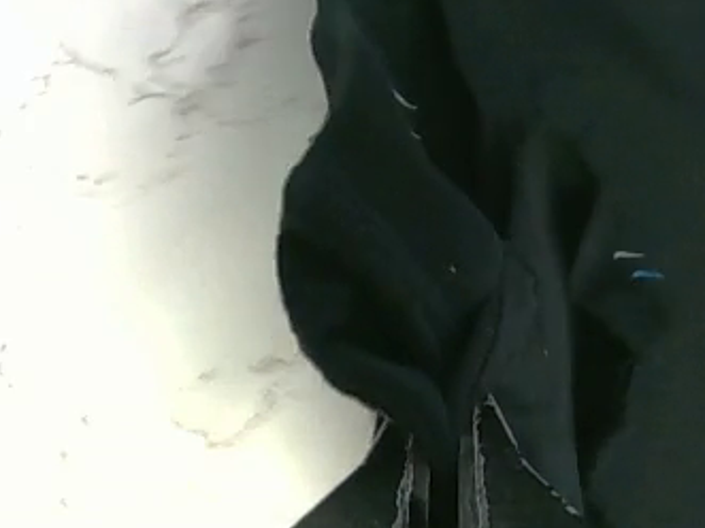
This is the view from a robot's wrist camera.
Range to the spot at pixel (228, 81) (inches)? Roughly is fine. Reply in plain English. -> The camera is separated from the spot at pixel (228, 81) by 11 inches.
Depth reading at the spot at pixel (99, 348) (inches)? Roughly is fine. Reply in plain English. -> The camera sees the spot at pixel (99, 348) at a depth of 11 inches.
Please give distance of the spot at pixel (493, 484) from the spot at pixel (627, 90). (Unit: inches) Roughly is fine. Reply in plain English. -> The spot at pixel (493, 484) and the spot at pixel (627, 90) are 9 inches apart.
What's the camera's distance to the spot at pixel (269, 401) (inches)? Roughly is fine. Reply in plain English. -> From where the picture was taken, the spot at pixel (269, 401) is about 12 inches away.
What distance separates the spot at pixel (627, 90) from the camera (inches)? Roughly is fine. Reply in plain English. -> The distance between the camera and the spot at pixel (627, 90) comes out to 12 inches.
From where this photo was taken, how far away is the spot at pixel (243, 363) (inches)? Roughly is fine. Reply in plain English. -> From the viewpoint of this photo, the spot at pixel (243, 363) is 12 inches away.
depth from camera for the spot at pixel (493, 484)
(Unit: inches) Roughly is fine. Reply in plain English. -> The camera sees the spot at pixel (493, 484) at a depth of 4 inches.
